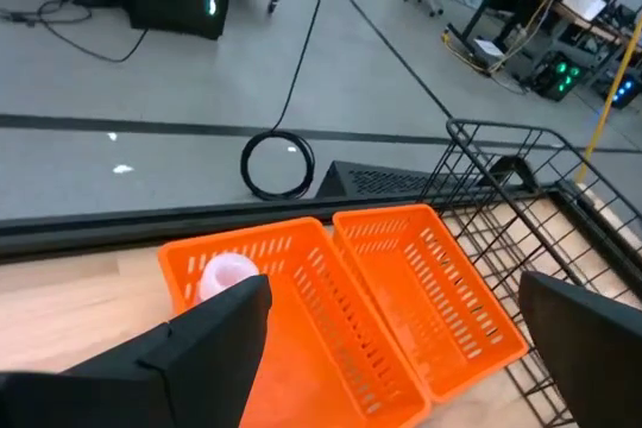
What distance is the orange tray located at 370,299 from the robot's fingertips? Tell me briefly. 6.9 in.
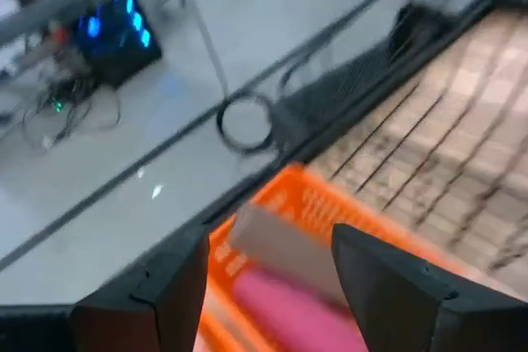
What distance is the pink tube located at 293,308 from the robot's fingertips? Tell me briefly. 4.6 in.
